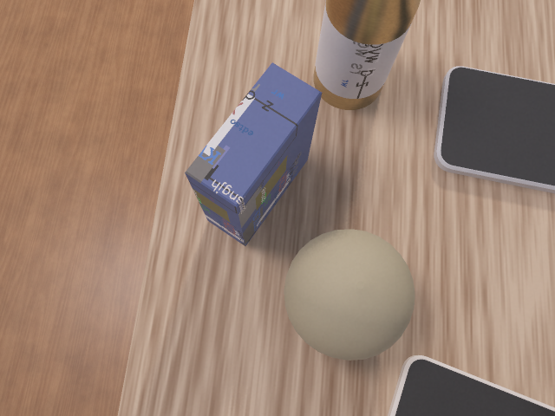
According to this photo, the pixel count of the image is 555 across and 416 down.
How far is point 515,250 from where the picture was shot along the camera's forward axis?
0.285m

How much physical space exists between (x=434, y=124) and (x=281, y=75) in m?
0.135

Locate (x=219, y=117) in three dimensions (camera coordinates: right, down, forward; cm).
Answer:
(-3.8, -6.0, 30.7)

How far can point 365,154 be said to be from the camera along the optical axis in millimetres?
301

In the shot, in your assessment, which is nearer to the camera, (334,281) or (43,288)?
(334,281)

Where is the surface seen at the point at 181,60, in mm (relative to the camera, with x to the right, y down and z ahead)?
(-233, -360, 1136)

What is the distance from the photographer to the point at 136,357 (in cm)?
26.3

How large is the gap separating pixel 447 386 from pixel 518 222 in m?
0.112

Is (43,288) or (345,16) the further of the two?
(43,288)

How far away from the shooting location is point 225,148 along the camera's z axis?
20.9 centimetres

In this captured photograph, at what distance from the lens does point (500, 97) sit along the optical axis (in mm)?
306

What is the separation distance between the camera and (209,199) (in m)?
0.225

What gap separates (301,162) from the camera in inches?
11.11

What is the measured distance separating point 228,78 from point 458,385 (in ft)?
0.769

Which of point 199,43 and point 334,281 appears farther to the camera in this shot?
point 199,43

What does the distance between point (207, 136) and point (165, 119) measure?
83.3cm

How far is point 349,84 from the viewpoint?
28.0 centimetres
